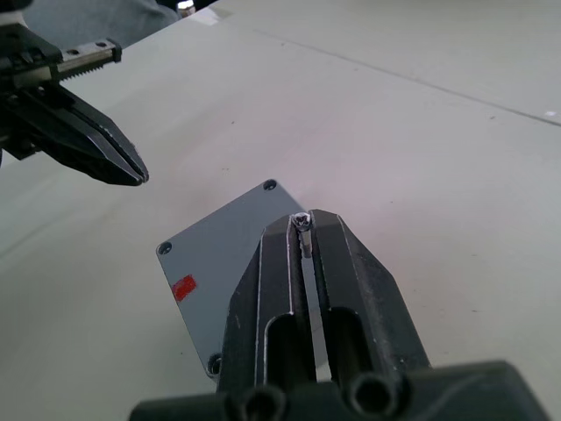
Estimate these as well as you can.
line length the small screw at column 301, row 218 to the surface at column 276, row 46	37.9cm
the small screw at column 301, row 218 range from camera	9.5cm
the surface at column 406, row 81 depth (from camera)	32.1cm
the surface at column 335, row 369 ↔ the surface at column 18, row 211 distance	32.0cm
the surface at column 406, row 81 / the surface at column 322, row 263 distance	30.2cm
